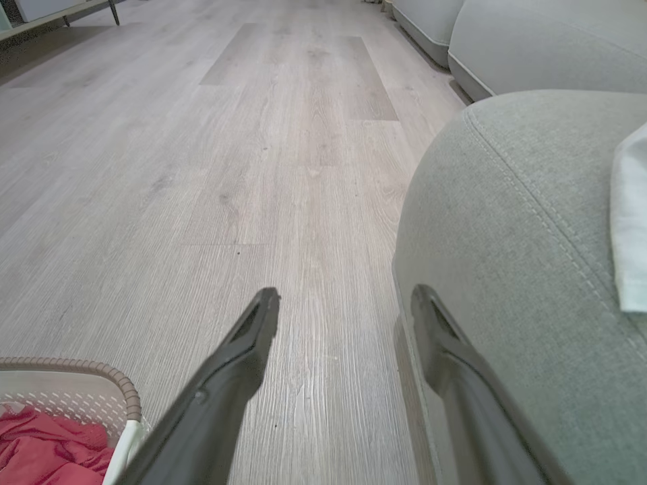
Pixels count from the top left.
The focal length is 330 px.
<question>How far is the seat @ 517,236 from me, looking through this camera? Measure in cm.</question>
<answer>20.6</answer>
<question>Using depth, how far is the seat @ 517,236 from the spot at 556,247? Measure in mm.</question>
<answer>27</answer>
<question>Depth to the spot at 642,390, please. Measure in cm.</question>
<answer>12.6</answer>
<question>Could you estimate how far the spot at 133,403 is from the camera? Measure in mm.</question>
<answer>304</answer>
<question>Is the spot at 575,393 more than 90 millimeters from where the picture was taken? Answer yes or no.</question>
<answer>yes</answer>
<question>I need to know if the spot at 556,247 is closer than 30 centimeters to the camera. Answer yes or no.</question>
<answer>yes</answer>
